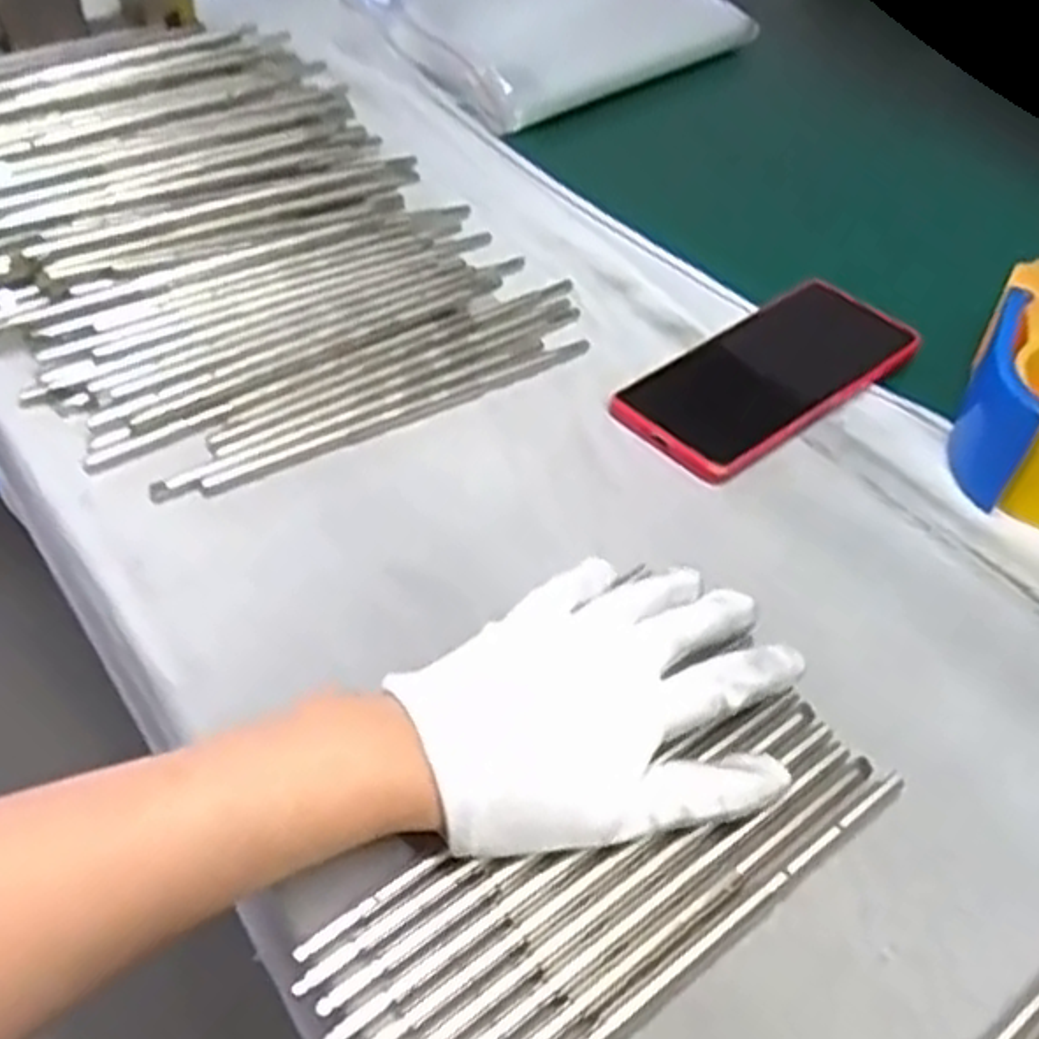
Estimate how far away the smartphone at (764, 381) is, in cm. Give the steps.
Edges: (656, 449), (884, 314)
Real size parallel to the image plane ≈ 13.6 cm
Apparent size = √((884 − 656)² + (449 − 314)²) = 265 px
Focal length ≈ 1130 px
Depth = focal length × real size ÷ apparent size = 1130 × 13.6 ÷ 265 = 58.0 cm
